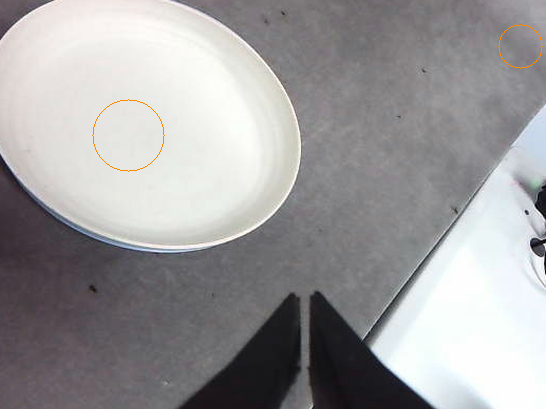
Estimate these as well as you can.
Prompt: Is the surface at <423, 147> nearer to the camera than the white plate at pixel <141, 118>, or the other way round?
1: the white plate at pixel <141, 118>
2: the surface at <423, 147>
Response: 1: the white plate at pixel <141, 118>

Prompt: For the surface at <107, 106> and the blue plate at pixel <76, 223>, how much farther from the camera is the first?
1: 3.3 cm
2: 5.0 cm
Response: 2: 5.0 cm

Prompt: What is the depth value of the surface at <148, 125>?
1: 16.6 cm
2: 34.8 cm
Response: 2: 34.8 cm

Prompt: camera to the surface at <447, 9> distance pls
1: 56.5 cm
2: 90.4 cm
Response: 1: 56.5 cm

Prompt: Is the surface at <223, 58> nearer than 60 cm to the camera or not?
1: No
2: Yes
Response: 2: Yes

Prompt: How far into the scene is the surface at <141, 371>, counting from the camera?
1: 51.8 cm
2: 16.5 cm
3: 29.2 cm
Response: 3: 29.2 cm

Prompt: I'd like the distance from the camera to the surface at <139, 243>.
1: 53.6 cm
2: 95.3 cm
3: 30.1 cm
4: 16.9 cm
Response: 3: 30.1 cm

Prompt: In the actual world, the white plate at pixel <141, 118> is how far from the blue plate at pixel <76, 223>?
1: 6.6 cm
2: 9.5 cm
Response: 2: 9.5 cm

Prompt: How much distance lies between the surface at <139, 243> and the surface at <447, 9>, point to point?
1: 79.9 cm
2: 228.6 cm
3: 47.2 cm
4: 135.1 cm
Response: 3: 47.2 cm

